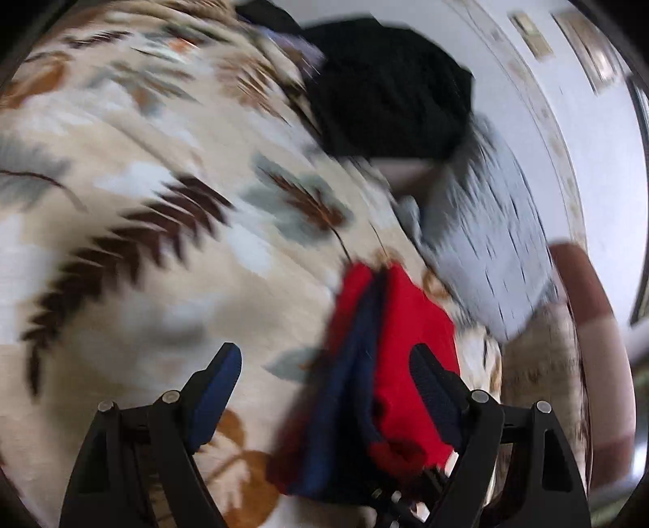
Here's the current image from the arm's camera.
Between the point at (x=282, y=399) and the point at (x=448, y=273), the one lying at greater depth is the point at (x=448, y=273).
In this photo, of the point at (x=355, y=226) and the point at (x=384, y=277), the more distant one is the point at (x=355, y=226).
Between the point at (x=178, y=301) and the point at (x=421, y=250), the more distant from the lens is the point at (x=421, y=250).
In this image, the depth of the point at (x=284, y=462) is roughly 5.7 inches.
